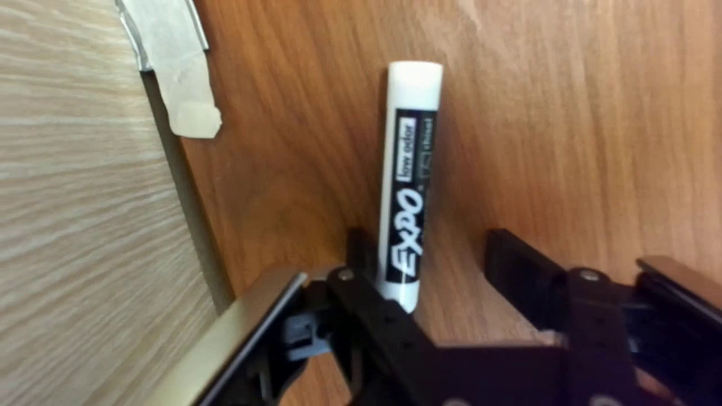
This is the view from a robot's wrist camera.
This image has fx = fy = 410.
So how far away from us is the marker at column 409, row 186 in this picture? Give it in metres. Leave out the unit.
0.150
Length of the straight line joining the surface at column 563, row 70 and the marker at column 409, row 186? Give it in metres. Leave out the unit.
0.072
The surface at column 563, row 70 and the surface at column 264, row 294: which is further from the camera?
surface at column 563, row 70
From this vantage point, how far off is the surface at column 551, row 84? Give it in metres. Leave out the unit.
0.154
Which is the far one, the surface at column 119, row 117 or the surface at column 26, row 331?
surface at column 119, row 117
